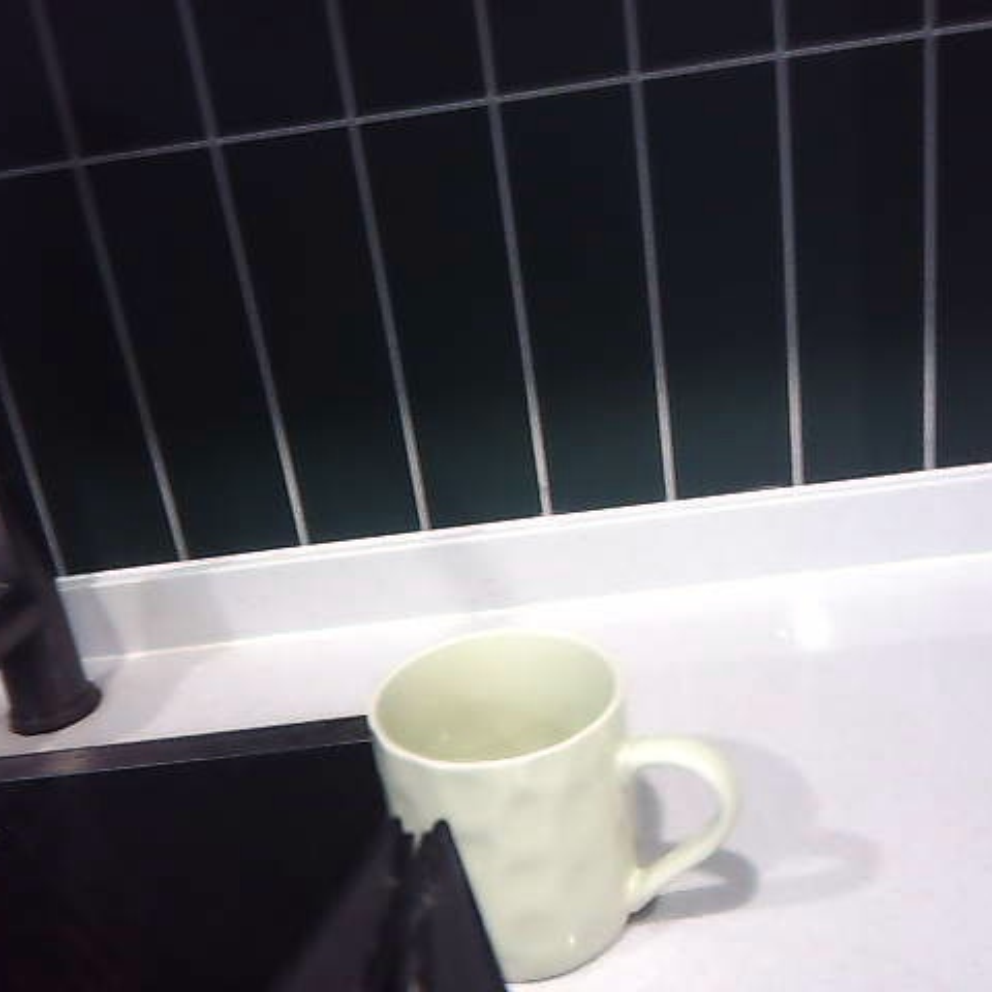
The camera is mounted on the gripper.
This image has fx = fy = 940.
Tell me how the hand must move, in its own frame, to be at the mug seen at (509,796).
0.2 inches to the right, then 5.9 inches down, then 5.4 inches forward
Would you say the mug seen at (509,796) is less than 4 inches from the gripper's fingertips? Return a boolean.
False
